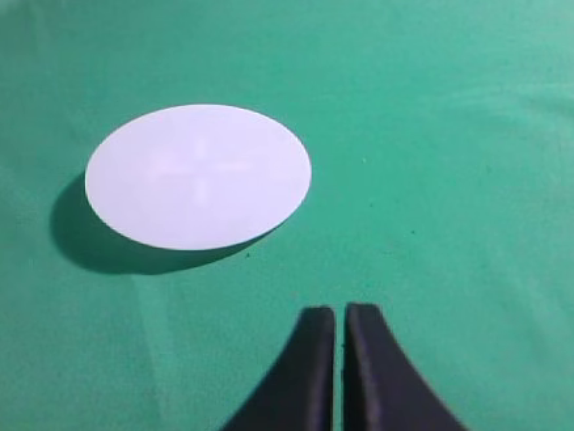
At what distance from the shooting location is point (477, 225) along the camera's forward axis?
0.306m

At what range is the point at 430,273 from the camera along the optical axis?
0.289 meters

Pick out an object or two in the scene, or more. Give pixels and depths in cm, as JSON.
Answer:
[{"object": "white round plate", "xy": [197, 176], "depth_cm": 35.0}]

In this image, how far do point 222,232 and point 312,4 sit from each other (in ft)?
0.877

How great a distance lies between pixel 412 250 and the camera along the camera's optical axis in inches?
11.80

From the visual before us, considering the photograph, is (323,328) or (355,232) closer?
(323,328)

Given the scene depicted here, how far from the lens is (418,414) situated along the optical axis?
0.268 feet

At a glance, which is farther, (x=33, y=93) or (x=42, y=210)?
(x=33, y=93)

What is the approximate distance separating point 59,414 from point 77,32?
34.6 cm

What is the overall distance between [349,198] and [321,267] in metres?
0.050

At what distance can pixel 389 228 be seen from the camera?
31.2cm

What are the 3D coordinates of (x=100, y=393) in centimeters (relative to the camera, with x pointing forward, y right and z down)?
(26.5, -7.3, 7.0)

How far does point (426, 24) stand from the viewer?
0.465 m

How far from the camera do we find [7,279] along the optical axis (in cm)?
31.7

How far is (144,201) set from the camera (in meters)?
0.336

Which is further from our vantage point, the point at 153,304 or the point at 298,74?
the point at 298,74

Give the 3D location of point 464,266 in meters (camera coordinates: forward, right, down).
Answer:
(0.289, 0.081, 0.023)

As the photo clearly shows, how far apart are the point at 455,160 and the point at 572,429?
0.157m
